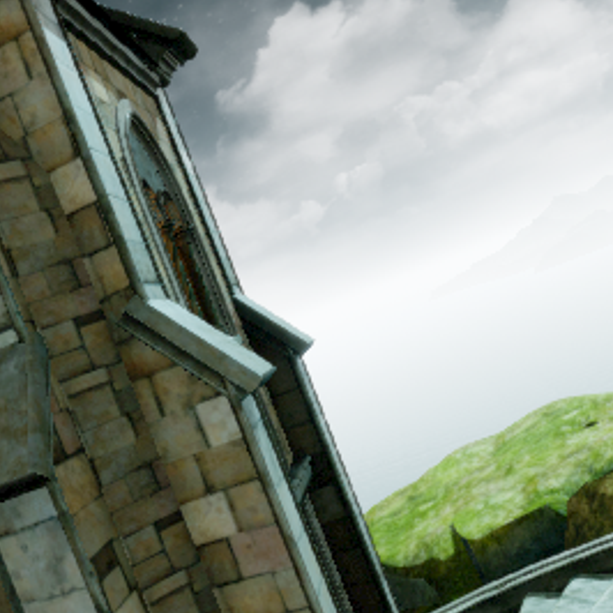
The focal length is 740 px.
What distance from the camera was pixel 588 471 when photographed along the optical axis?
1176 cm

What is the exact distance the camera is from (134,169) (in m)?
8.12

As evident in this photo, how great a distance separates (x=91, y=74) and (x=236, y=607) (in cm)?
576

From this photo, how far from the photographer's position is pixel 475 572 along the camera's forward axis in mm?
11579

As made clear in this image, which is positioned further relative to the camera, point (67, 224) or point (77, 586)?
point (67, 224)

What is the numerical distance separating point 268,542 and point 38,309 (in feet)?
9.83

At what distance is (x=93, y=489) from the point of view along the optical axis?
6.16 m

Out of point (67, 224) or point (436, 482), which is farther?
point (436, 482)

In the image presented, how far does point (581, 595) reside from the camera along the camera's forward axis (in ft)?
29.8

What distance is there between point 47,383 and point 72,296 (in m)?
0.93

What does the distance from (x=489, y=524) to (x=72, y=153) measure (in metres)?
8.36

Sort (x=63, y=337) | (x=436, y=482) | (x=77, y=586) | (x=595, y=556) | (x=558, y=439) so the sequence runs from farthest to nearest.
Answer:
(x=436, y=482) > (x=558, y=439) > (x=595, y=556) > (x=63, y=337) > (x=77, y=586)

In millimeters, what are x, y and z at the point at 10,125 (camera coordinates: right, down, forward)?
(-2809, -1692, 6801)

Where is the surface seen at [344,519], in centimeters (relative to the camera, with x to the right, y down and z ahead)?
(51, 314, 1072)

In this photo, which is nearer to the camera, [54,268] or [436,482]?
[54,268]

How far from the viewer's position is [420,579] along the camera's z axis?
12.1 meters

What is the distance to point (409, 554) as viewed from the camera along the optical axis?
41.3ft

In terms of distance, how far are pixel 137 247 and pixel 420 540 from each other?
26.0 ft

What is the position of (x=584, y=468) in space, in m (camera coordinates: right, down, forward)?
(4.08, 2.52, 11.81)

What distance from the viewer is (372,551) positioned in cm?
1110

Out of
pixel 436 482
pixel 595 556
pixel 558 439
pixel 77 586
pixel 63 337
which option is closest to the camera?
pixel 77 586

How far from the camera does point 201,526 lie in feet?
22.0

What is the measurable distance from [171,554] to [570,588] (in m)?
5.36
